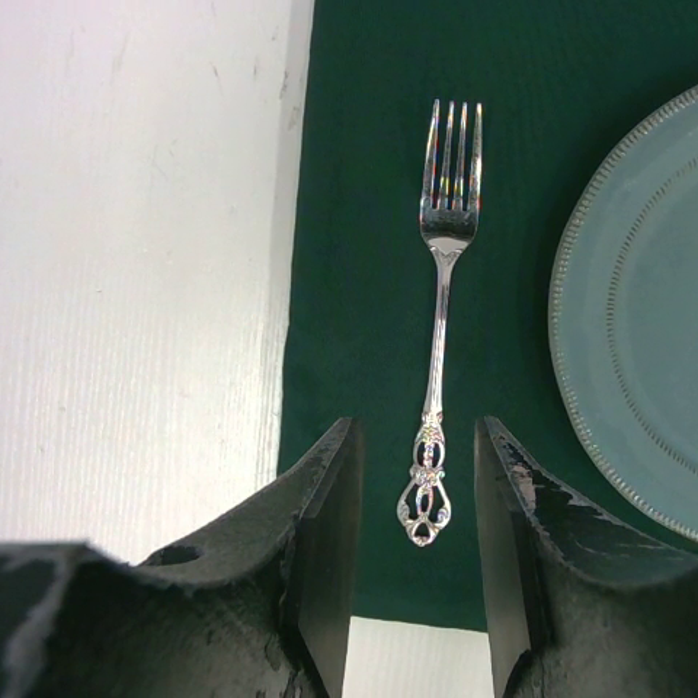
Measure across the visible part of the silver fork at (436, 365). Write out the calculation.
Physical size ~ 17.7 cm
Edges: (421, 546), (452, 175)
Apparent size = sqrt((452 - 421)**2 + (546 - 175)**2) = 372 px
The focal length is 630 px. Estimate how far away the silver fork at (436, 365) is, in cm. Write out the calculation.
Distance from the camera = focal length * physical size / apparent size = 630 * 17.7 / 372 = 30.0 cm
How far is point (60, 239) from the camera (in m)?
0.30
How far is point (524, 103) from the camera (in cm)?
28.9
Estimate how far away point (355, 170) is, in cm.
29.3
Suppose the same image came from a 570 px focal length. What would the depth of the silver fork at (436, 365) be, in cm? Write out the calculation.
Distance from the camera = focal length * physical size / apparent size = 570 * 17.7 / 372 = 27.1 cm
